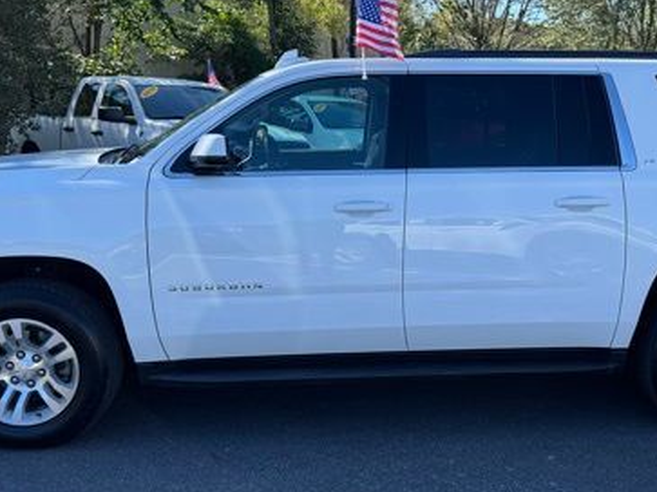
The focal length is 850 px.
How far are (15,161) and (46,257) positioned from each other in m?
0.84

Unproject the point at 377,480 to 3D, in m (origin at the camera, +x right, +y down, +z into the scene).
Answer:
(0.23, 1.07, 3.93)

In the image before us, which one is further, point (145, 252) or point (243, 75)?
point (243, 75)

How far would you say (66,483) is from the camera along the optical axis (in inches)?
156

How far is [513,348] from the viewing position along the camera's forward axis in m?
4.28

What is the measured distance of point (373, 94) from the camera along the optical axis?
4276 millimetres

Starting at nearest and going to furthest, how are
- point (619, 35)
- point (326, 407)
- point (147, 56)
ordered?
point (326, 407)
point (147, 56)
point (619, 35)

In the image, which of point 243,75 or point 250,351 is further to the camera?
point 243,75

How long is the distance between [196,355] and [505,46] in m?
26.5

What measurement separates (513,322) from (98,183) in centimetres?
211

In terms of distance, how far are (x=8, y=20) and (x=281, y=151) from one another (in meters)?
7.15

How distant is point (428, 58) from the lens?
4.34m

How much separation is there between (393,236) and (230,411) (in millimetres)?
1472

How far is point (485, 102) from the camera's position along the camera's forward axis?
13.9 ft

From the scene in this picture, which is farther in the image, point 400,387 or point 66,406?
point 400,387

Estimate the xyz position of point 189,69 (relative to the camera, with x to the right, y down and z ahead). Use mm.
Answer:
(-4445, -5684, 27706)

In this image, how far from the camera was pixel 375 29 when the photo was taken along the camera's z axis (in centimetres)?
938

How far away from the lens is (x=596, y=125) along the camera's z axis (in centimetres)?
422

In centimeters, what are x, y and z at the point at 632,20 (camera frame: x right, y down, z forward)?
(1008, -747, 2727)

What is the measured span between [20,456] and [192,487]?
933mm

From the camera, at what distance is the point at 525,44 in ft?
94.7

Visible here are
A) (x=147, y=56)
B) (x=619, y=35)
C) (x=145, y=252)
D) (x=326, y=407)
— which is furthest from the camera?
(x=619, y=35)

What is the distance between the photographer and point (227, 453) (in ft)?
14.0
